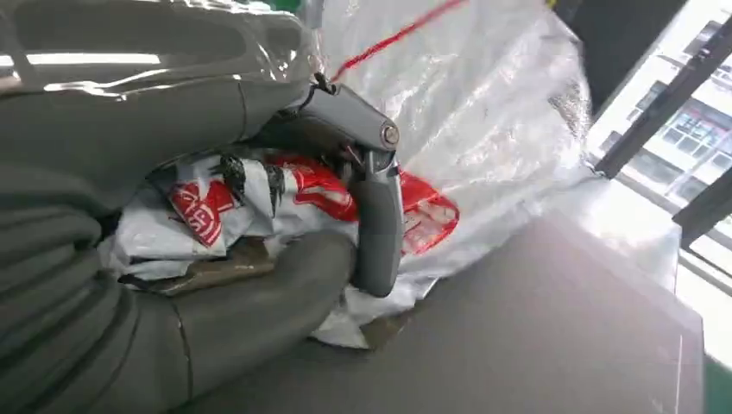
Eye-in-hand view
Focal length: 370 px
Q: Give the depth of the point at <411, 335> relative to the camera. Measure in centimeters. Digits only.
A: 14.1
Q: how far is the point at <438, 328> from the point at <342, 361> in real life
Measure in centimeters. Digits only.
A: 4.2
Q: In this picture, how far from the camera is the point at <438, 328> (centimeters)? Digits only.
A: 14.6
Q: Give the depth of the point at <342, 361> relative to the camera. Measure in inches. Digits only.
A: 4.9
